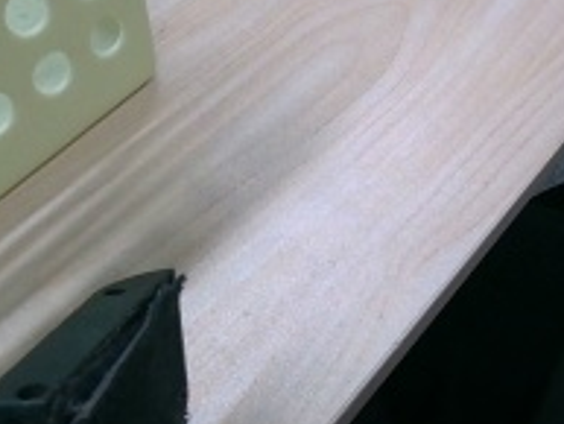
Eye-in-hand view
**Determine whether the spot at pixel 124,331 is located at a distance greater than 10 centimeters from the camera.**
nope

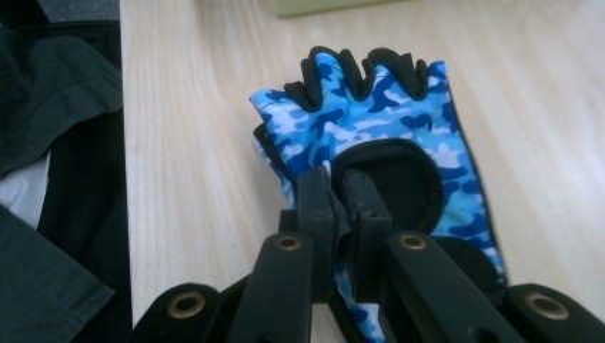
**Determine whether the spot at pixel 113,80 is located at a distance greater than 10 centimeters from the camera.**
yep

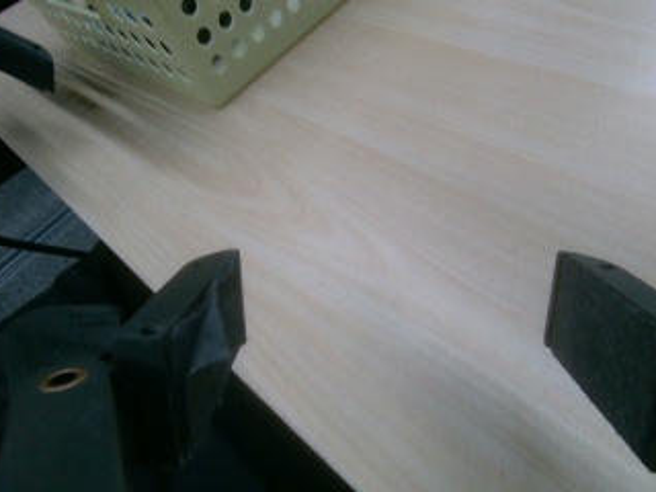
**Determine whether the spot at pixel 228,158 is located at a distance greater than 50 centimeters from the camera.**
nope

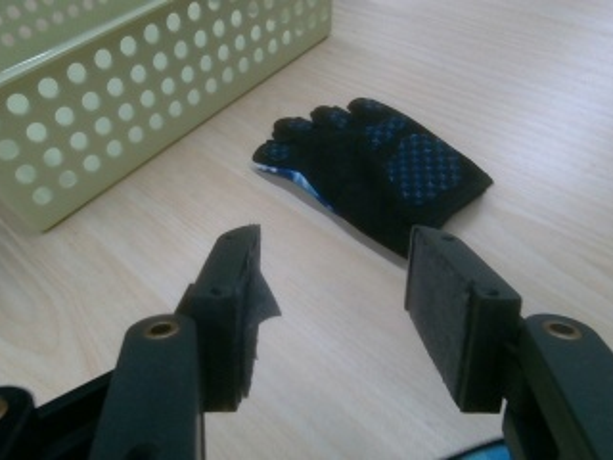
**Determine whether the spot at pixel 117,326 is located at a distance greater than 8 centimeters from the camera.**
yep

